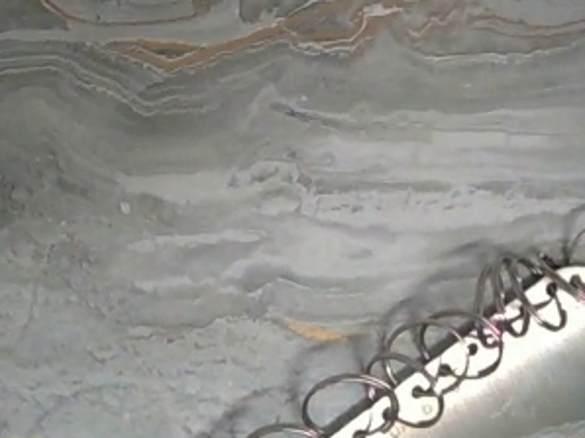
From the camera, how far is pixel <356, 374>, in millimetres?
Around 198 mm.
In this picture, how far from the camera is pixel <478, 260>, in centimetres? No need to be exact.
Looks like 22 cm.
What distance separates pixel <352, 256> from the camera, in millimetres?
Pixel <352, 256> sits about 207 mm away.
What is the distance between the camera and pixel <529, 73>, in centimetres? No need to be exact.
Looks like 22 cm.
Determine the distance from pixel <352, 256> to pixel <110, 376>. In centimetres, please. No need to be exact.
About 7 cm apart.
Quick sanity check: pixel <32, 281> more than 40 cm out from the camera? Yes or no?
No
